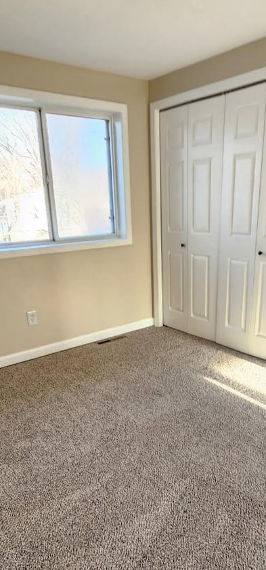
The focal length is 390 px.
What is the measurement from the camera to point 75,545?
4.90 feet

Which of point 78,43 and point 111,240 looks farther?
point 111,240

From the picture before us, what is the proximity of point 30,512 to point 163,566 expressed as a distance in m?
0.67

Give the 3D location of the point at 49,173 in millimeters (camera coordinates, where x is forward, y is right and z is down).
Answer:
(3516, -713, -918)

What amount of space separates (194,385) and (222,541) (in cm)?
141

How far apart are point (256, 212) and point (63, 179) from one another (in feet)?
5.56

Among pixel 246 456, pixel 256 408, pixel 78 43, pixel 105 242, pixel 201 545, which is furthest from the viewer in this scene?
pixel 105 242

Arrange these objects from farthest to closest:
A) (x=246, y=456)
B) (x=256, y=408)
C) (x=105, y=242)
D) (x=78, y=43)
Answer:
1. (x=105, y=242)
2. (x=78, y=43)
3. (x=256, y=408)
4. (x=246, y=456)

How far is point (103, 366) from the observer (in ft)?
10.7

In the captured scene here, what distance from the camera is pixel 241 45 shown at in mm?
3072

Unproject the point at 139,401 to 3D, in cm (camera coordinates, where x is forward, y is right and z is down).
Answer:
(263, 4, 82)

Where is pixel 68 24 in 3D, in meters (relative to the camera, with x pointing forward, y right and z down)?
(2.62, -0.38, -1.55)

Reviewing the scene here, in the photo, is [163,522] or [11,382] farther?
[11,382]

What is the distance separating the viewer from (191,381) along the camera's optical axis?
114 inches

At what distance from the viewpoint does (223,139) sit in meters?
3.30

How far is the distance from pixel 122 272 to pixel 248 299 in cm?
130

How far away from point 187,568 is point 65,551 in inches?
19.8

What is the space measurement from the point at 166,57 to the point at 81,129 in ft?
3.00

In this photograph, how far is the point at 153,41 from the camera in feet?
9.68

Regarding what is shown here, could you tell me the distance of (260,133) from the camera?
303cm

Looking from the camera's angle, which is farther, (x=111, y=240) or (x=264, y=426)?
(x=111, y=240)

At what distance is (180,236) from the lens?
3.85 m

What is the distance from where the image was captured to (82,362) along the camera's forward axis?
336 cm
